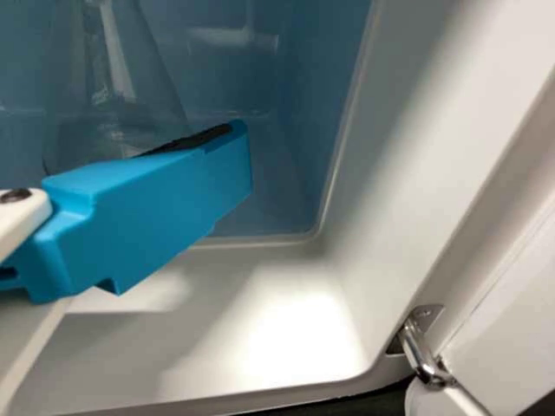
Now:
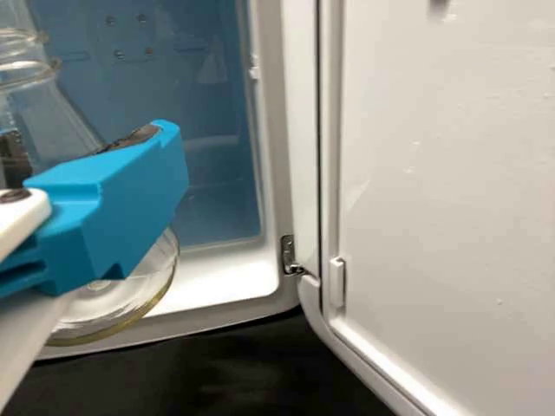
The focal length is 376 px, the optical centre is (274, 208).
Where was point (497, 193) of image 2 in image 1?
out of view
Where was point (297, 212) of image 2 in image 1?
[502, 292]
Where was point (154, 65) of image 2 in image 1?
out of view
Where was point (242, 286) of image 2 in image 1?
[294, 346]
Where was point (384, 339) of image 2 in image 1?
out of view
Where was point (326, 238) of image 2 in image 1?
out of view
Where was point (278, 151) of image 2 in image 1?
[530, 152]
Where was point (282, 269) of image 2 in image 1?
[389, 348]
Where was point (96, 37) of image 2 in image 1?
out of view
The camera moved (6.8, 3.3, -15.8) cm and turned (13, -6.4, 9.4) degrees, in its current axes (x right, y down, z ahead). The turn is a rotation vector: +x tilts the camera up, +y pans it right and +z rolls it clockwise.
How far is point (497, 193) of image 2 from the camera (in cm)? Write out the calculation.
Same point in image 1: out of view, so can't triangulate
Estimated depth ≈ 13.7 cm
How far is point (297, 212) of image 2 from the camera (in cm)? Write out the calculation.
Same point in image 1: (502, 292)
Lens distortion: small
With the camera's turn undone = (502, 292) rotated by (-13, 6.4, -9.4) degrees = (604, 349)
Disparity in x = 604 - 297 = 307 px
Pixels from centre = 604 - 274 = 330 px
Depth = (focal length · move right - pixels from centre · move ahead) / disparity = (376 · 6.8 - 330 · (-15.8)) / 307 = (2556.8 - (-5214)) / 307 = 7770.8 / 307 = 25.3 cm
